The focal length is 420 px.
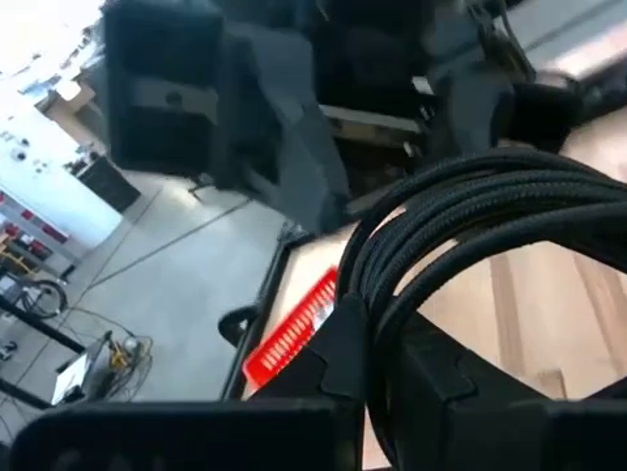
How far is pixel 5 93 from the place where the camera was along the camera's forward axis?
458.6cm

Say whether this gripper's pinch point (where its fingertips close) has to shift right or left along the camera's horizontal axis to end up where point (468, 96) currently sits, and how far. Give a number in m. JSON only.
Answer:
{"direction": "right", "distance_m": 0.047}

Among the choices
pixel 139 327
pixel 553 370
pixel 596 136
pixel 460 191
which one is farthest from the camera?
pixel 139 327

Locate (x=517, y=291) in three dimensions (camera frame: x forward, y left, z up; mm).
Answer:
(370, -184, -50)

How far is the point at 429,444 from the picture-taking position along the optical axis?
64 mm

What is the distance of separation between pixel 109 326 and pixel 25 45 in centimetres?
326.4

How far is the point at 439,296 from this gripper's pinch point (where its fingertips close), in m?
0.336

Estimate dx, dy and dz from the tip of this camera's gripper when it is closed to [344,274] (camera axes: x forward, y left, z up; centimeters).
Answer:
(0.7, 0.7, 1.0)

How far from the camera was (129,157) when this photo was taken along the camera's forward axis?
7.12 inches

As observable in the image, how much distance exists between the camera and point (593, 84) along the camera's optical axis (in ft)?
1.502

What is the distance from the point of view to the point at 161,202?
16.705 ft

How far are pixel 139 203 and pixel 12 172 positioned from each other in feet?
4.379

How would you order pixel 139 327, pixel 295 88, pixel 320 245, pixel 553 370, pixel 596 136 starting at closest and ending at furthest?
pixel 295 88
pixel 553 370
pixel 596 136
pixel 320 245
pixel 139 327

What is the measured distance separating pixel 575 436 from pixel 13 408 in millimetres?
3823

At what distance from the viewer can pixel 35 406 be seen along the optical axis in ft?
8.839

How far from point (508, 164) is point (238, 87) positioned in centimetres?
10.5

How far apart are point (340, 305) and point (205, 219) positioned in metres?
3.904

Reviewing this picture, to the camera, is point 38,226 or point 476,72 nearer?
point 476,72

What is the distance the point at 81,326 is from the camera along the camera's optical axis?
3635mm

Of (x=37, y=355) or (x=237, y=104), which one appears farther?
(x=37, y=355)

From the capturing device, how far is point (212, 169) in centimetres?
18.5

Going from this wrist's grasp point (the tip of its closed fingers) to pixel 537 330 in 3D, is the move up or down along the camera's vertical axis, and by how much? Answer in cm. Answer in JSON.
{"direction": "down", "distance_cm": 5.8}

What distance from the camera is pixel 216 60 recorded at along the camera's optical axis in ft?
0.551

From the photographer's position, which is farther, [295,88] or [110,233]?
[110,233]

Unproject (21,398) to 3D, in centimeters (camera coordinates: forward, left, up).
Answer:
(265.8, 179.3, -100.1)

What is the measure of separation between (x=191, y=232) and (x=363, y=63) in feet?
12.651

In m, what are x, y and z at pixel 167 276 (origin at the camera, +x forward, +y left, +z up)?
(3.514, 1.186, -0.337)
